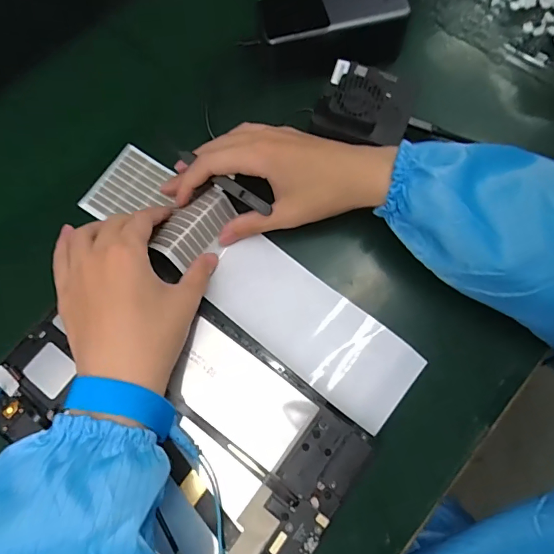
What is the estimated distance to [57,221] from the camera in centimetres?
38.4

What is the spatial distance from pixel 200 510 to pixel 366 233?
226mm

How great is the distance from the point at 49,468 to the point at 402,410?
0.740 ft

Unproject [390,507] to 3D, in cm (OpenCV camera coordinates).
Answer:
(7.8, 15.8, 28.9)

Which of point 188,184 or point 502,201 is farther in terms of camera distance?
point 188,184

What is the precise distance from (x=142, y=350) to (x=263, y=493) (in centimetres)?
11.9

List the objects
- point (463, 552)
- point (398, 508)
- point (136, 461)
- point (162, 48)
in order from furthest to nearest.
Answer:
1. point (162, 48)
2. point (398, 508)
3. point (463, 552)
4. point (136, 461)

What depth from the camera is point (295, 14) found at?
1.171ft

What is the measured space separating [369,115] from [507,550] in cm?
30.0

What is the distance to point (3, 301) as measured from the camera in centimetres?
35.4

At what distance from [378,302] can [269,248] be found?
0.096 meters

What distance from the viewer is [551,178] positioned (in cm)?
28.9

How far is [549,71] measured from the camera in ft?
1.276

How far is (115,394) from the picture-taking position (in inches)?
9.62

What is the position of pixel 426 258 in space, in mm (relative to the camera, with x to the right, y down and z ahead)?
(110, -14, 310)

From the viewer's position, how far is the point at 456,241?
0.933ft

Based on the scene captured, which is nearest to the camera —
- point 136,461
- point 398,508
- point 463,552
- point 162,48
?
point 136,461

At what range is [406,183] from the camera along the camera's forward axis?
29.4 centimetres

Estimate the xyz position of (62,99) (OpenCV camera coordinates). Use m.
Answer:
(-0.207, -0.170, 0.406)

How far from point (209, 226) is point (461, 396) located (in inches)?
9.03

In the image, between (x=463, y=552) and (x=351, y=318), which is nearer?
(x=463, y=552)

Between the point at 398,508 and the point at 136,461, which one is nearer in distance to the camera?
the point at 136,461

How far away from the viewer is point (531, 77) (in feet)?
1.293
